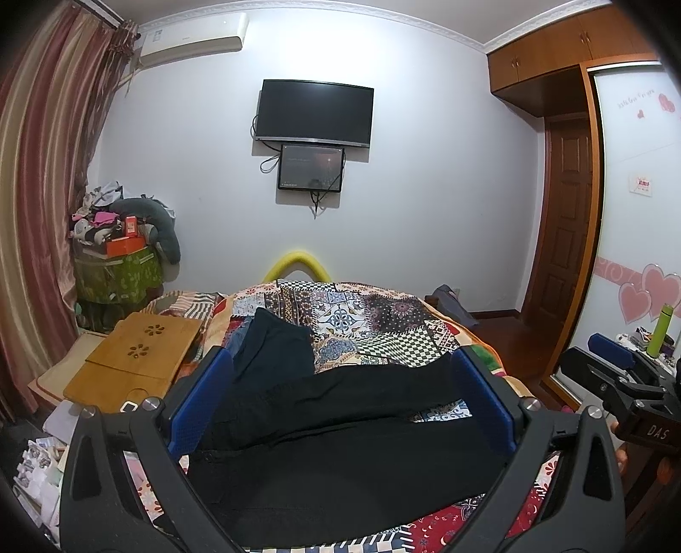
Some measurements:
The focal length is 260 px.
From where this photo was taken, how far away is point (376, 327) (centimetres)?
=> 89.1cm
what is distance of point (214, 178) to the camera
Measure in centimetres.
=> 149.0cm
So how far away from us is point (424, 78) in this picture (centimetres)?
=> 147.4cm
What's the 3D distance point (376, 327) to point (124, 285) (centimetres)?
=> 142.1cm
